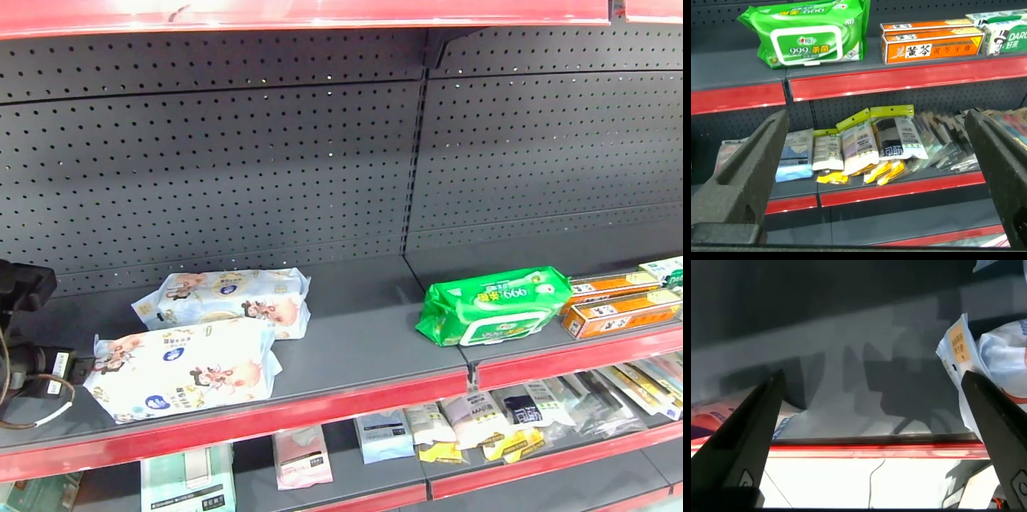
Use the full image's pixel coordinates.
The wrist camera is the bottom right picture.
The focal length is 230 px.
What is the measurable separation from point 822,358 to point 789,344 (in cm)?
4.9

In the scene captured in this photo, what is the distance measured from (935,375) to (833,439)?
0.396 feet

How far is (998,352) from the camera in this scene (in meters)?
0.110

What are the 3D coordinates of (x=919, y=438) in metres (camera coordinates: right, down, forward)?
(0.057, 0.049, 0.215)

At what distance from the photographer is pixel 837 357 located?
246mm

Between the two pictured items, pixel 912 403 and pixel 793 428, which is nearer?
pixel 912 403

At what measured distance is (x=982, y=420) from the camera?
0.108 metres

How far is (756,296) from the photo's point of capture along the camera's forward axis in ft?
0.956

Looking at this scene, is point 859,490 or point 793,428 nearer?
point 793,428

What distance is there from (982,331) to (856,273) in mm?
140

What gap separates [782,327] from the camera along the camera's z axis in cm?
27.4

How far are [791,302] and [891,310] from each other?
0.400 feet

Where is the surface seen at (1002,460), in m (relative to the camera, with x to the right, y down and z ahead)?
(0.058, 0.030, 0.093)

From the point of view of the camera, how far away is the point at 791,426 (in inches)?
10.09

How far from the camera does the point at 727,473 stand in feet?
0.228

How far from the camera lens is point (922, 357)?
0.219 meters

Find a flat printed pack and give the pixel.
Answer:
[697,418]
